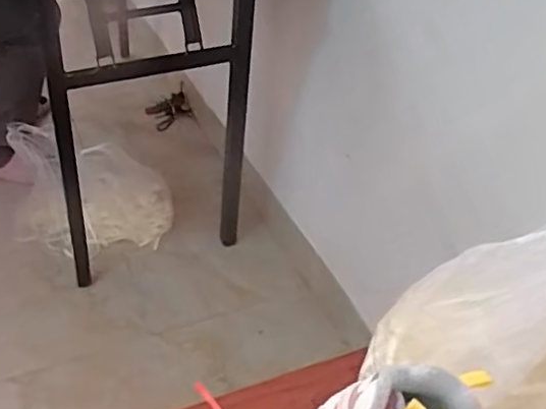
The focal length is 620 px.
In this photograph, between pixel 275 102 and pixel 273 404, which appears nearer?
pixel 273 404

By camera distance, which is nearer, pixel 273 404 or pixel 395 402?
pixel 395 402

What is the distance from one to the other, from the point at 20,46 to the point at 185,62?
469 mm

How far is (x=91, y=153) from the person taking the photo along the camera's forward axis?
1.310 metres

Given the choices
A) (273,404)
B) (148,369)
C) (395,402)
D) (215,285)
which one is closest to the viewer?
(395,402)

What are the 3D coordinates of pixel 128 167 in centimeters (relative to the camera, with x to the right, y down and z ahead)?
(-33.8, -8.5, 142.7)

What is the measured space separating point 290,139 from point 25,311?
66.9 cm

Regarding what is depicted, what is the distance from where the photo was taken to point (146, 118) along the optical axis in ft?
6.097

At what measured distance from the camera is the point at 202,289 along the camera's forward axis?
1.352m

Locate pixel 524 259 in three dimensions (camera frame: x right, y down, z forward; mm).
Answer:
(176, 36, 496)

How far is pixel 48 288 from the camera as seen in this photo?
1.340 meters

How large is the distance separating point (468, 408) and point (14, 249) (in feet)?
3.956

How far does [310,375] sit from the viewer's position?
2.024 feet

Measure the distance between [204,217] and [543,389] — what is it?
3.516 feet

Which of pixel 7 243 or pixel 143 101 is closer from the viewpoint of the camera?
pixel 7 243

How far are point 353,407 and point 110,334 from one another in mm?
909

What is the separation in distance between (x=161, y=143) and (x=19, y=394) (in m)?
0.840

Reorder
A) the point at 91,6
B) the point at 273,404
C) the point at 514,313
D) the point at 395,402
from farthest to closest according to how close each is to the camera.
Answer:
the point at 91,6 > the point at 273,404 > the point at 514,313 > the point at 395,402

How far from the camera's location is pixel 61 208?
142.5 centimetres

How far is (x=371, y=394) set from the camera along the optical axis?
43.9 cm

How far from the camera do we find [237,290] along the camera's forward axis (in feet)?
4.398

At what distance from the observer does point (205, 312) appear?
131.3 centimetres

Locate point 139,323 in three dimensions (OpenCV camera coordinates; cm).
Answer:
(-27.8, 24.0, 129.2)
